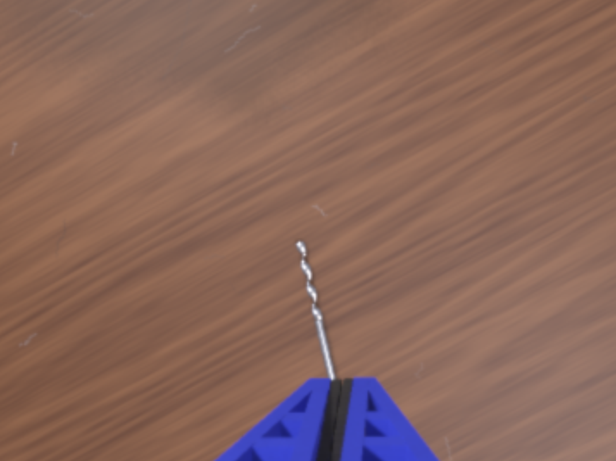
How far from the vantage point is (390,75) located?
300mm

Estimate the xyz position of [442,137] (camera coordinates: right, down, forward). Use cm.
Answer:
(5.2, -3.6, 29.9)

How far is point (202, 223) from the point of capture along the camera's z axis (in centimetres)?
31.6

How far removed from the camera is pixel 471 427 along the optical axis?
307mm

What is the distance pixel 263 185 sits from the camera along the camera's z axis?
31.1cm

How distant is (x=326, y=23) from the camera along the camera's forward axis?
302 millimetres

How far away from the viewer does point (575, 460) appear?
11.89 inches

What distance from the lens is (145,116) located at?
12.44 inches

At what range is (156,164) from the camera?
0.317 m

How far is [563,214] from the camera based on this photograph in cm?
29.5
